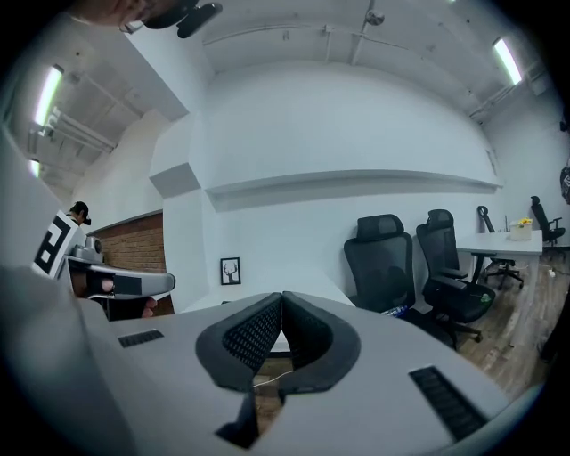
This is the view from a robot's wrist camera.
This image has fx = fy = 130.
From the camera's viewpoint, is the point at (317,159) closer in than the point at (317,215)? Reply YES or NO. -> YES
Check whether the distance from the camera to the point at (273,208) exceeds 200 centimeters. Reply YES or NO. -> NO
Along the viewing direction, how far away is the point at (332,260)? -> 94.5 centimeters
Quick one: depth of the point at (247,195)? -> 102.0 centimeters
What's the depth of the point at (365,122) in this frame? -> 84.4 centimeters
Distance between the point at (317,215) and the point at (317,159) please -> 39.1 centimeters
